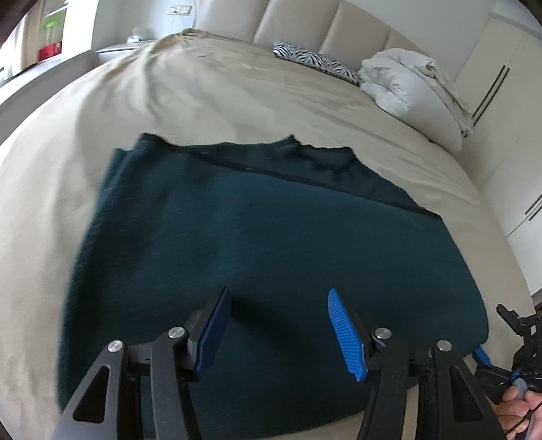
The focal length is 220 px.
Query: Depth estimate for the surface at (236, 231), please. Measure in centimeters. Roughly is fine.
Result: 17 cm
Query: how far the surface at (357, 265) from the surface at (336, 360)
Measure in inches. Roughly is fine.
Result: 3 in
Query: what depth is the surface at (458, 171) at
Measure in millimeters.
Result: 768 mm
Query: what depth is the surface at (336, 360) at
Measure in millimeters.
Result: 130 mm
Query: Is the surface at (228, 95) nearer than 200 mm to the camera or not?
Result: No
